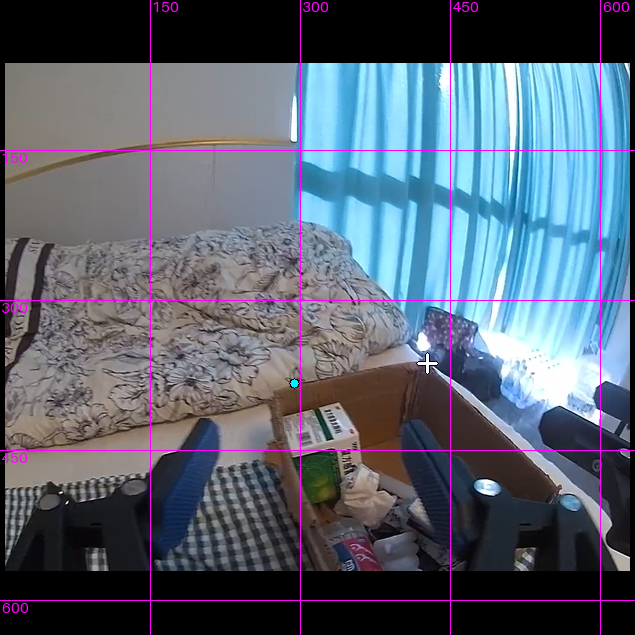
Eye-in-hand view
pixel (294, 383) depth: 0.57 meters
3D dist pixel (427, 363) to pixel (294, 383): 0.25 meters
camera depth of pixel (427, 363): 0.43 meters
